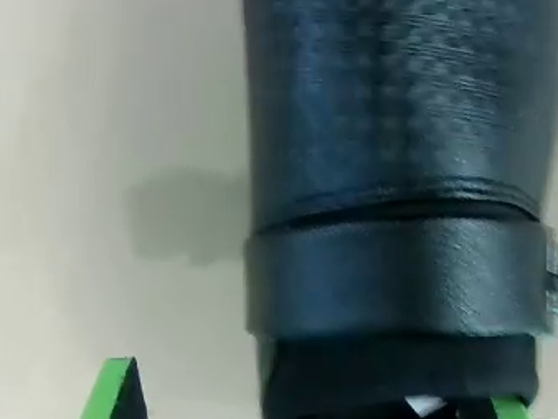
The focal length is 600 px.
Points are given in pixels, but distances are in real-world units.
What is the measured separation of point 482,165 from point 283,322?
0.05 m

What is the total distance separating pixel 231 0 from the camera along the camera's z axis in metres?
0.17

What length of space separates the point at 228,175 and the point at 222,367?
0.09 meters

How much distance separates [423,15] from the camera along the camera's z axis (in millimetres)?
110

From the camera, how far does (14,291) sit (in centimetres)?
22.9

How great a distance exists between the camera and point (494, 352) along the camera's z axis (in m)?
0.11

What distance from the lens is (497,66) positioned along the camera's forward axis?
0.370 ft

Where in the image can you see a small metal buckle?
(555,277)

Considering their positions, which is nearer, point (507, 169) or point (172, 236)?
point (507, 169)

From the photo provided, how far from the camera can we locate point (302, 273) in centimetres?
11.6

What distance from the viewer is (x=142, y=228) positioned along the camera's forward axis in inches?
8.22

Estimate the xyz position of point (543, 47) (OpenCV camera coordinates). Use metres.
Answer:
(0.058, -0.035, 0.120)

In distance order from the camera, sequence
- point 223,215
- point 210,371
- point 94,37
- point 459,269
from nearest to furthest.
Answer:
point 459,269 → point 94,37 → point 223,215 → point 210,371

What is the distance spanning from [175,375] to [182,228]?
0.07 meters

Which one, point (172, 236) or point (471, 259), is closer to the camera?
point (471, 259)

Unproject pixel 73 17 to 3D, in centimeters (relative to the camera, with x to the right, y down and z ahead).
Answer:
(-6.3, -5.9, 17.1)

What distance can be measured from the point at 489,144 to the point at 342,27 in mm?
37

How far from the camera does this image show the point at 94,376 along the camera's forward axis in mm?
251
